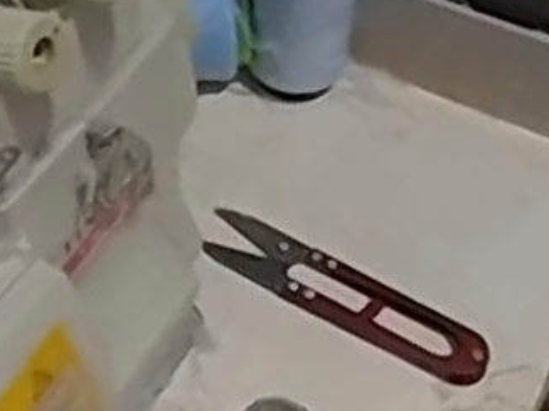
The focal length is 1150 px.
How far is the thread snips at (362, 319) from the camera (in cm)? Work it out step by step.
Edges: (205, 241), (482, 379)
Actual size ≈ 11.8 cm
Apparent size = √((482 - 205)² + (379 - 241)²) = 309 px
Depth = focal length × actual size / apparent size = 1150 × 11.8 / 309 = 43.9 cm
